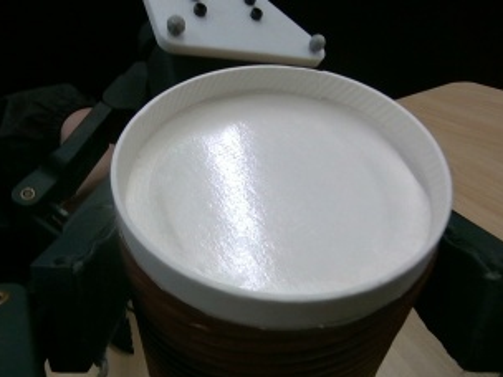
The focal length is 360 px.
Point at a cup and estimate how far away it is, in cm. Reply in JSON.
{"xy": [282, 181], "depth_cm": 7.4}
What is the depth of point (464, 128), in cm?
43.3
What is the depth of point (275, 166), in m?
0.08
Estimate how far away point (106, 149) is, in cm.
15.9
